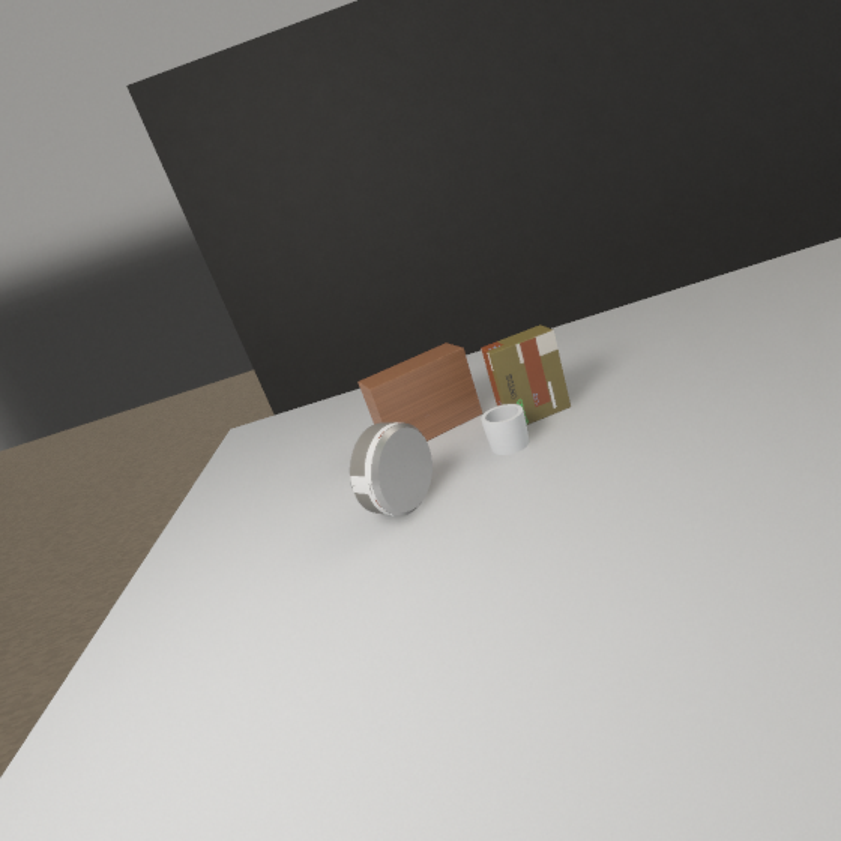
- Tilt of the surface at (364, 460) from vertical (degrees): 43°
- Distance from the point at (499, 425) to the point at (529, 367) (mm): 81 mm
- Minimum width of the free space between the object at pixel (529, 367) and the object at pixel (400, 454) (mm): 107 mm
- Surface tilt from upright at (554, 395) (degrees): 0°
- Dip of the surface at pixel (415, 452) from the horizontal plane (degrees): 90°
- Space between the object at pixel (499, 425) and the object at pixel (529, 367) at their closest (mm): 9 mm
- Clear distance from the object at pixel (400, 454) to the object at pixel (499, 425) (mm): 64 mm
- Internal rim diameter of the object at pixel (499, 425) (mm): 34 mm
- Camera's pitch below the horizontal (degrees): 22°
